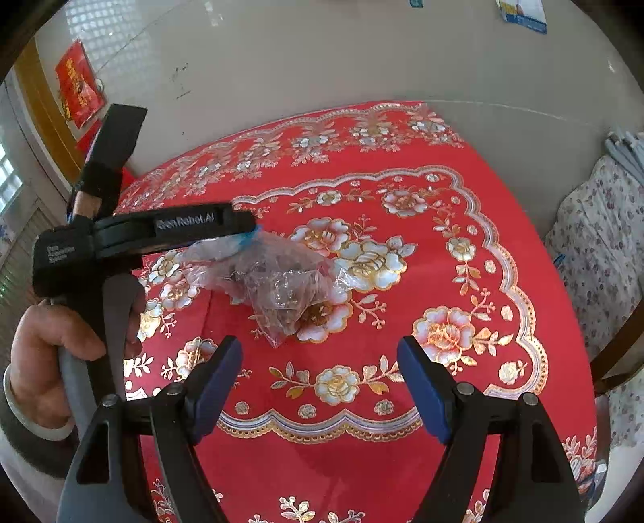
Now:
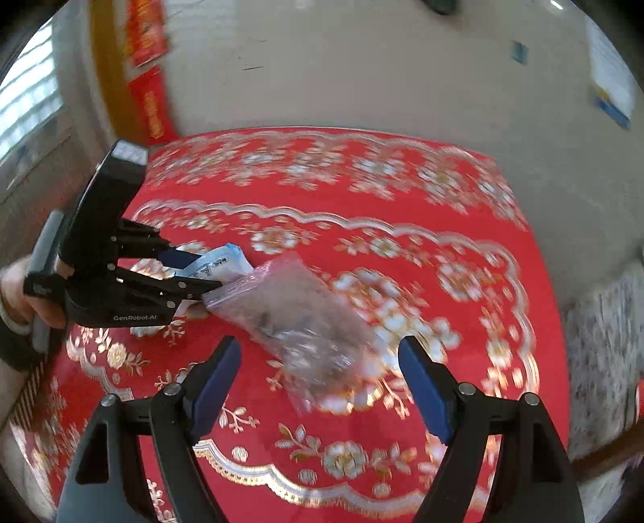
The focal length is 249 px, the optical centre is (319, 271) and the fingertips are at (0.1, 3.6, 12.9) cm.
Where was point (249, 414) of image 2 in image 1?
[243, 368]
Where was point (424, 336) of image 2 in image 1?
[381, 254]
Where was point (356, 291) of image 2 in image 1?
[311, 238]
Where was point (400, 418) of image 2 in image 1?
[377, 329]
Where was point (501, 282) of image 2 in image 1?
[447, 193]
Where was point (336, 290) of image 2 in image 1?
[294, 242]
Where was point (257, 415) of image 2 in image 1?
[249, 366]
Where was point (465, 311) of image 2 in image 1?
[416, 224]
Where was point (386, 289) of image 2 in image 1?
[336, 228]
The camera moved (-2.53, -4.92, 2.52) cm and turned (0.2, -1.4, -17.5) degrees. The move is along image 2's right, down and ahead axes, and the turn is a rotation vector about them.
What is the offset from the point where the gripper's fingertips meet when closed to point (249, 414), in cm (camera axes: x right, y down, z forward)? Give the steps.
In image 1: (243, 368)
Lens distortion: too large to triangulate
Depth ≈ 15.5 cm
Right of the camera ≈ -5.1 cm
Down from the camera ≈ 10.5 cm
From the fingertips = (right, down, depth) − fingertips = (-5.1, 10.5, 15.5) − (0.1, 3.6, 12.9) = (-5.2, 6.9, 2.6) cm
Between the fingers? no
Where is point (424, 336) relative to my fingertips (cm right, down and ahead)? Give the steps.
In image 1: (381, 254)
Lens distortion: too large to triangulate
Depth ≈ 18.5 cm
Right of the camera ≈ 8.6 cm
Down from the camera ≈ 5.3 cm
From the fingertips = (right, down, depth) − fingertips = (8.6, 5.3, 18.5) − (0.1, 3.6, 12.9) = (8.5, 1.7, 5.6) cm
Between the fingers? no
